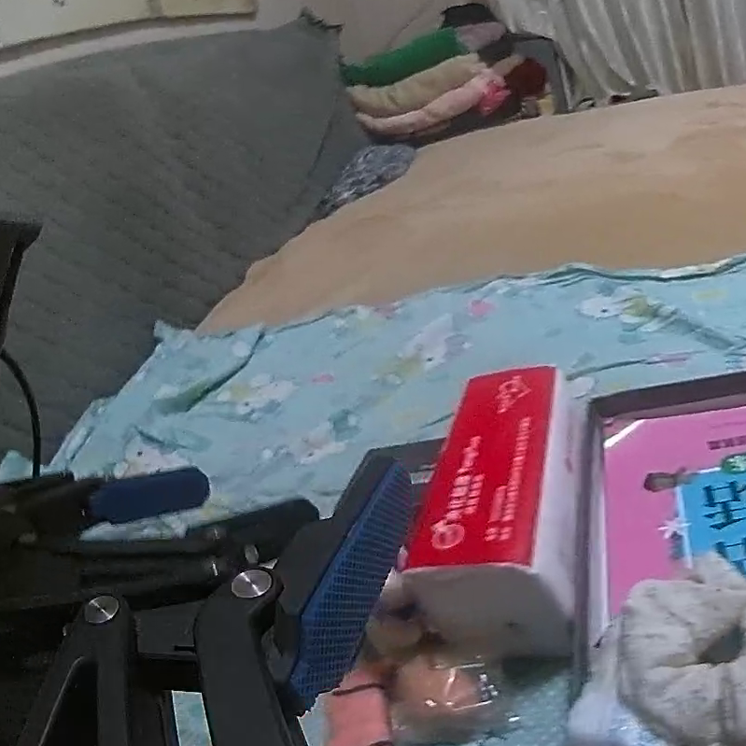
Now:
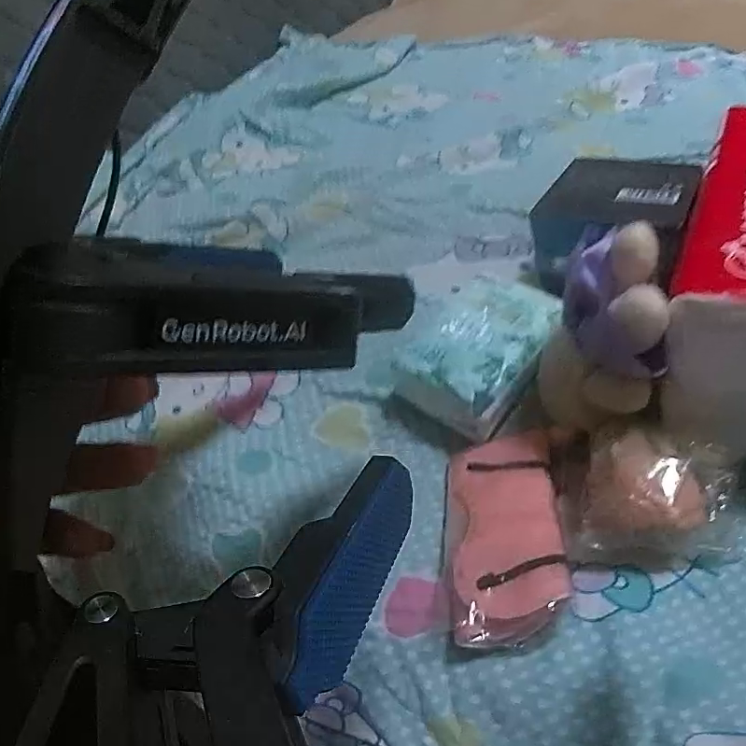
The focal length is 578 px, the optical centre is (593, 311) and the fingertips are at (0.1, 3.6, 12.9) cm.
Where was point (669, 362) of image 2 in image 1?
[420, 611]
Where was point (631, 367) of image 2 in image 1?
[395, 619]
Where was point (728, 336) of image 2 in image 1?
[448, 589]
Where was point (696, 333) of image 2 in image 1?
[427, 591]
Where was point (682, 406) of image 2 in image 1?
[448, 633]
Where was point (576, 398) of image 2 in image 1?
[381, 640]
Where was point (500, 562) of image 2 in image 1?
out of view
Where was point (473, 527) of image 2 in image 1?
[335, 731]
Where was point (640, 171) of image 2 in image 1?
[410, 453]
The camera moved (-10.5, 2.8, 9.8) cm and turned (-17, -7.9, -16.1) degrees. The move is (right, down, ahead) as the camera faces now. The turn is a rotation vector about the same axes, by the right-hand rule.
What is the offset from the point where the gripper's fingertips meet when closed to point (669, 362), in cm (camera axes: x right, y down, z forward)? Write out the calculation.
Same point in image 1: (420, 611)
Lens distortion: too large to triangulate
Depth by eye ≈ 20.3 cm
Right of the camera = (x - centre x) × depth / focal length = (669 - 593) × 20.3 / 578 = 2.7 cm
Down from the camera = (y - centre y) × depth / focal length = (362 - 311) × 20.3 / 578 = 1.8 cm
From the fingertips = (right, down, depth) - fingertips = (2.7, 1.8, 20.3) - (0.1, 3.6, 12.9) = (2.6, -1.8, 7.4) cm
Between the fingers? no
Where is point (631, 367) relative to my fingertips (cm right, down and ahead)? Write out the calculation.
Same point in image 1: (395, 619)
Lens distortion: too large to triangulate
Depth by eye ≈ 19.6 cm
Right of the camera = (x - centre x) × depth / focal length = (631 - 593) × 19.6 / 578 = 1.3 cm
Down from the camera = (y - centre y) × depth / focal length = (367 - 311) × 19.6 / 578 = 1.9 cm
From the fingertips = (right, down, depth) - fingertips = (1.3, 1.9, 19.6) - (0.1, 3.6, 12.9) = (1.2, -1.7, 6.7) cm
Between the fingers? no
